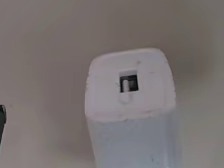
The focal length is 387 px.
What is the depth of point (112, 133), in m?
0.089
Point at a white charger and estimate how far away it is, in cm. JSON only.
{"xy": [136, 148], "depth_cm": 9.1}
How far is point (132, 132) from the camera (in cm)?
8.9
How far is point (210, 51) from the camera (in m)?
0.113
